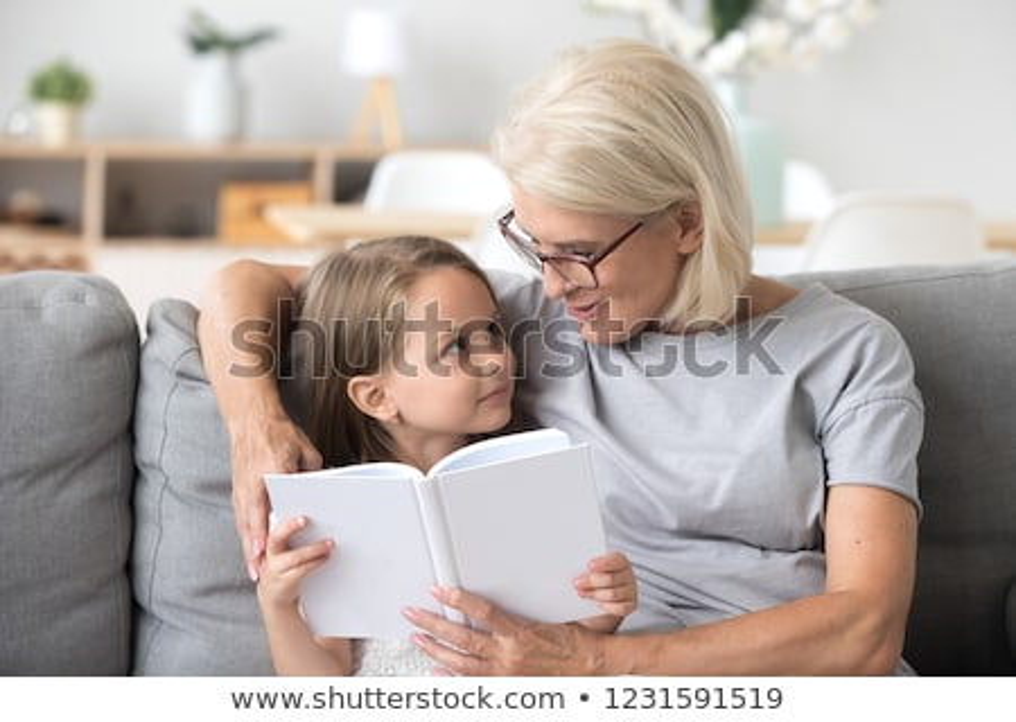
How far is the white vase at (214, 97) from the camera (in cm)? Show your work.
Edges: (214, 51), (214, 143)
Real size: about 32.2 cm
Size in the image = 143 - 51 = 92 px
Focal length: about 1610 px
Distance = focal length * real size / size in the image = 1610 * 32.2 / 92 = 563.5 cm
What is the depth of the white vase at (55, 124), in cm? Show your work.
Edges: (35, 117), (81, 117)
Real size: about 16.1 cm
Size in the image = 81 - 35 = 46 px
Distance = focal length * real size / size in the image = 1610 * 16.1 / 46 = 563.5 cm
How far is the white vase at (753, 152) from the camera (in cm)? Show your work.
Edges: (736, 77), (780, 223)
Real size: about 34.6 cm
Size in the image = sqrt((780 - 736)^2 + (223 - 77)^2) = 152 px
Distance = focal length * real size / size in the image = 1610 * 34.6 / 152 = 366.5 cm
